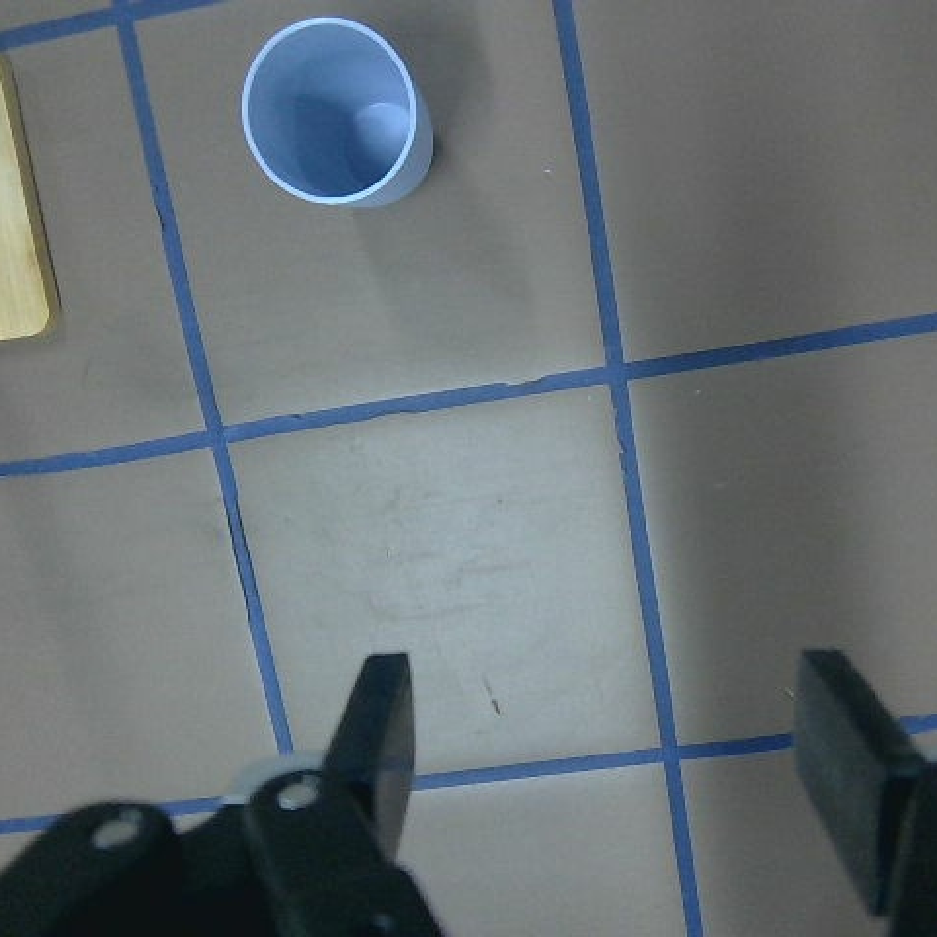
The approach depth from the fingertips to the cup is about 36.8 centimeters.
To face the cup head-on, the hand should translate 13.0 centimeters to the left and 15.3 centimeters up.
